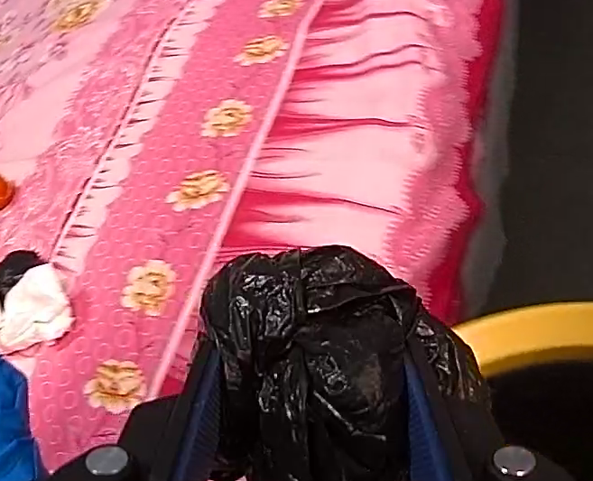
(1) How far away from the viewer does point [572, 122] sit? Use centimetres.
Solution: It's roughly 93.2cm from the lens.
(2) If I'm looking through this camera, how far away is point [236, 456]? Use centimetres.
Solution: Approximately 12.0cm.
(3) Based on this photo, what's the distance between point [506, 73] and point [572, 122]? Use centimetres.
Solution: That's roughly 51.7cm.
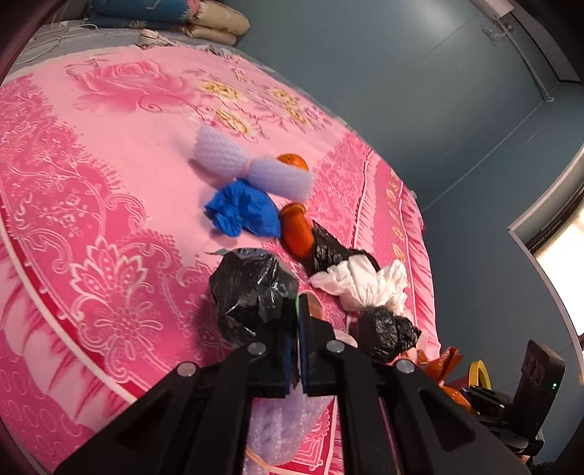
(4) How far away from the viewer does point [166, 257] sit? Use centimetres.
Solution: It's roughly 16.1cm from the lens.
(5) If I'm looking through this camera, how far away is point [253, 373]? Use centimetres.
Solution: Approximately 7.1cm.
(6) Based on this photo, what's the distance between point [131, 96] and point [316, 182]? Use centimetres.
Solution: That's roughly 38.5cm.
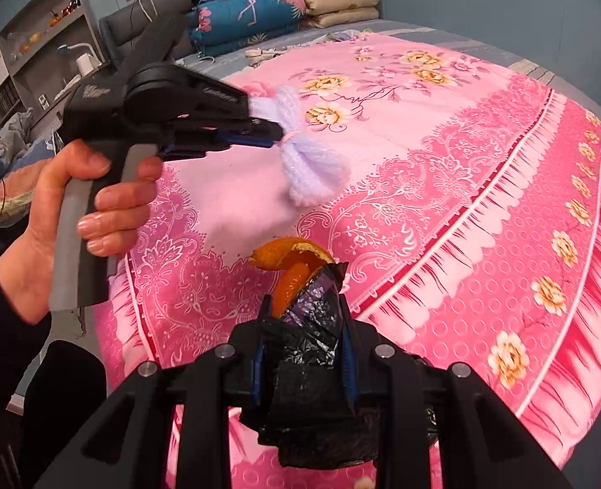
(7) How far away from the viewer does point [488, 80] sit? Use centimetres.
Solution: It's roughly 43.4cm from the lens.
(8) If I'm looking through this camera, how far away is point [233, 100]? Use centimetres.
Solution: Approximately 15.0cm.
(9) Based on this photo, what's the distance between point [472, 79] and point [488, 80]? Use centimetres.
Solution: That's roughly 5.6cm.
